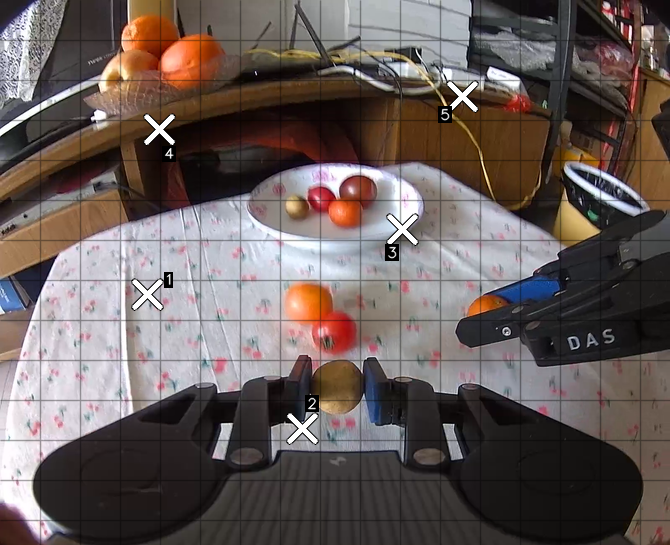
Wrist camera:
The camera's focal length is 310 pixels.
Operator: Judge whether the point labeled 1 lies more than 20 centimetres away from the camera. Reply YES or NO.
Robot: YES
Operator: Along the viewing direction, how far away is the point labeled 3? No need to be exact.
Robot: About 28 centimetres from the camera.
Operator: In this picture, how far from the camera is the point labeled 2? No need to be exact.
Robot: 17 centimetres.
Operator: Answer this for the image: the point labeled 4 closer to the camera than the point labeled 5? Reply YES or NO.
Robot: YES
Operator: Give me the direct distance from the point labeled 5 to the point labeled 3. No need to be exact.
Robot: The distance is about 40 centimetres.
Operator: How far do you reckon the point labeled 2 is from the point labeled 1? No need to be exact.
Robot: ~19 centimetres
